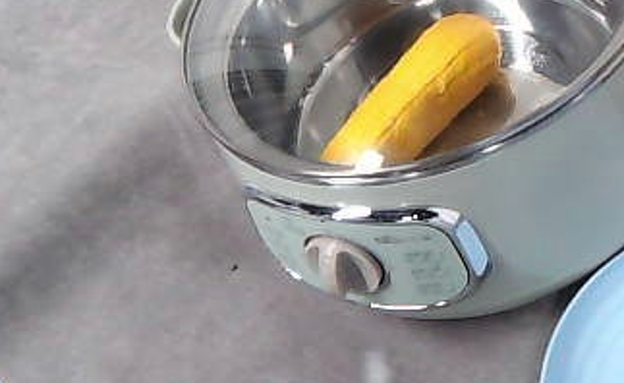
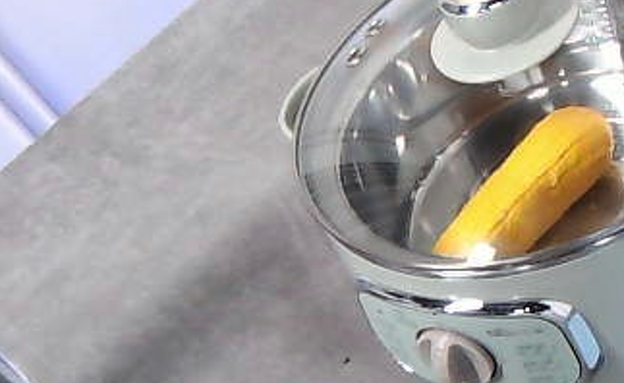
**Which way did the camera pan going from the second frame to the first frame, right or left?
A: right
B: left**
A: right

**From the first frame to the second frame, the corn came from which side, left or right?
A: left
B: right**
A: left

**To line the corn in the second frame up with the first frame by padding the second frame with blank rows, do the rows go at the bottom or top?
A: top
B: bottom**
B: bottom

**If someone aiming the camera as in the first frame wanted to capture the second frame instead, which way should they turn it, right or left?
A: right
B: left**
B: left

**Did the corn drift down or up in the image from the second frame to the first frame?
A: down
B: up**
B: up

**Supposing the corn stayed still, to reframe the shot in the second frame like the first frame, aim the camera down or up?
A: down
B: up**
A: down

